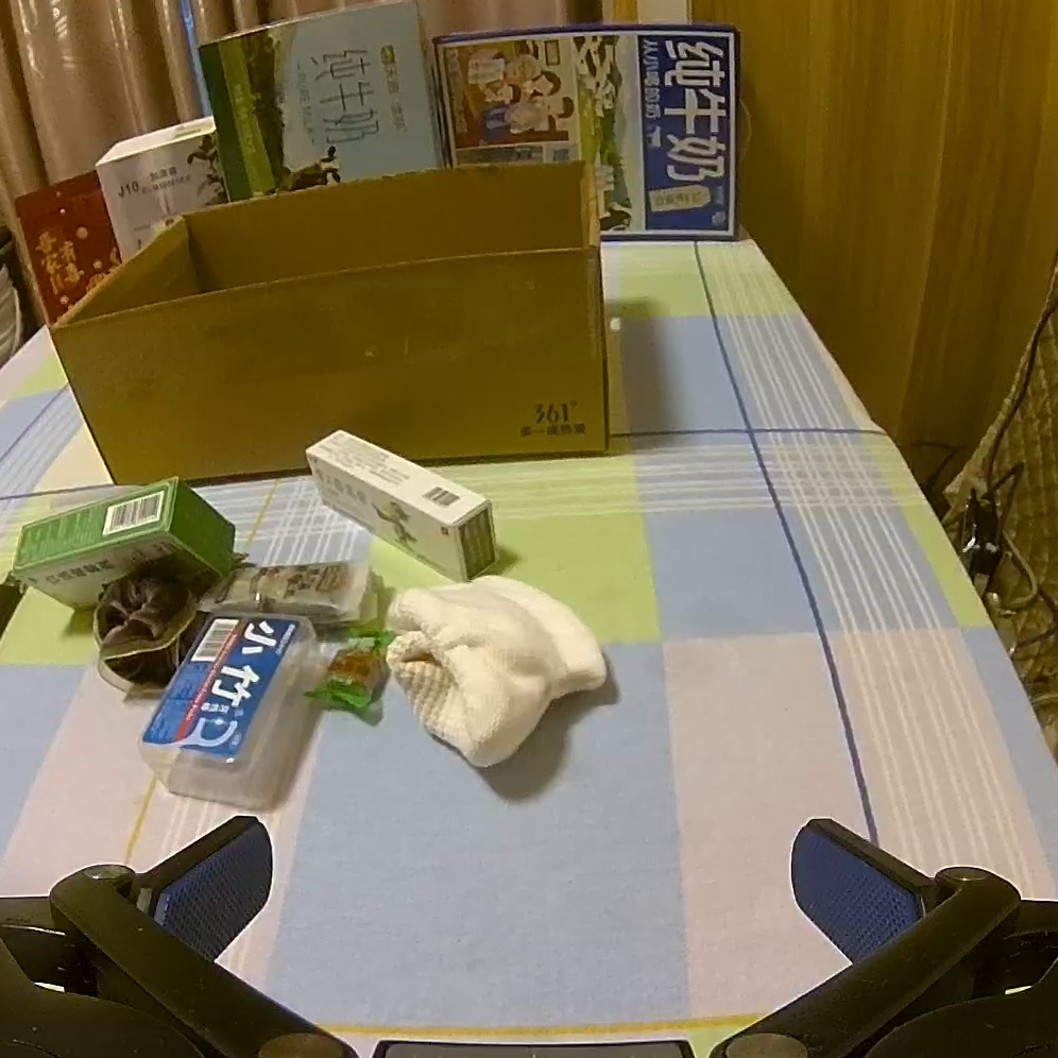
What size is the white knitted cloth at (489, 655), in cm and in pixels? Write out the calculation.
Physical span ≈ 6.6 cm
Edge pixels: (436, 586), (538, 719)
Span in pixels = √((538 - 436)² + (719 - 586)²) = 168 px
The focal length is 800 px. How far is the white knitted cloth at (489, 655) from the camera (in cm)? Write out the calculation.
Distance = focal length × physical span / span in pixels = 800 × 6.6 / 168 = 31.4 cm
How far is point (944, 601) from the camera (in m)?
0.35
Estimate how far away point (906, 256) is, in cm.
79.1
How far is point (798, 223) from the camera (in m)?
0.77
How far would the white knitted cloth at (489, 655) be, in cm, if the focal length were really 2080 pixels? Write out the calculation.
Distance = focal length × physical span / span in pixels = 2080 × 6.6 / 168 = 81.7 cm
